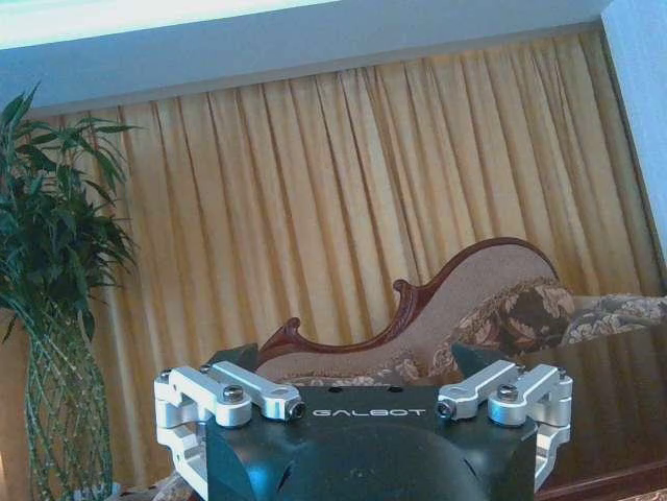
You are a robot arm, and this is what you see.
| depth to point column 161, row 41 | 186.7 cm |
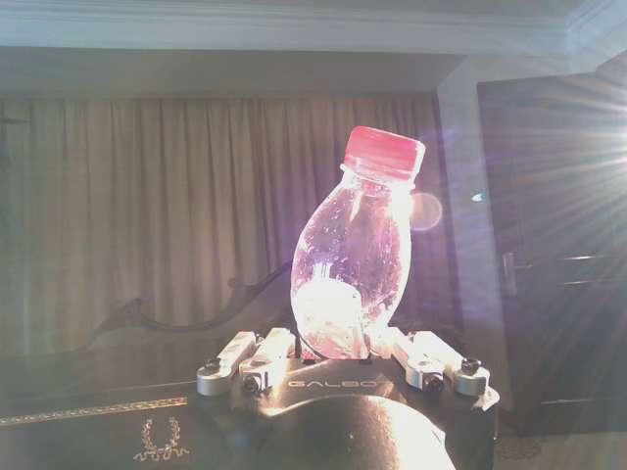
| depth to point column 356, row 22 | 224.7 cm |
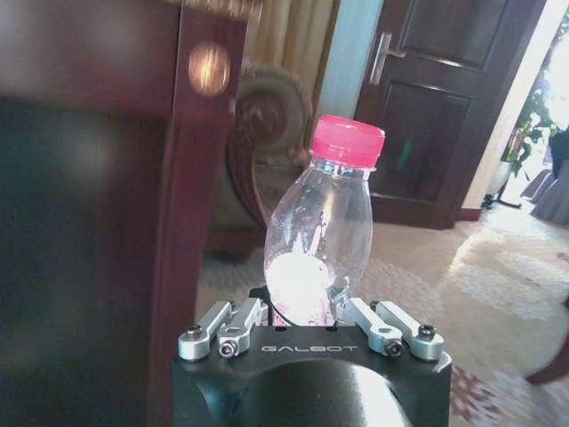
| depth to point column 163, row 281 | 52.2 cm |
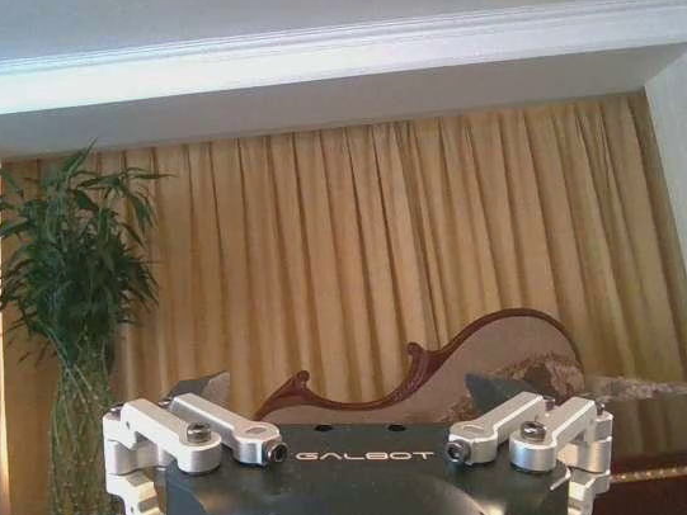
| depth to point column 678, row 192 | 266.9 cm |
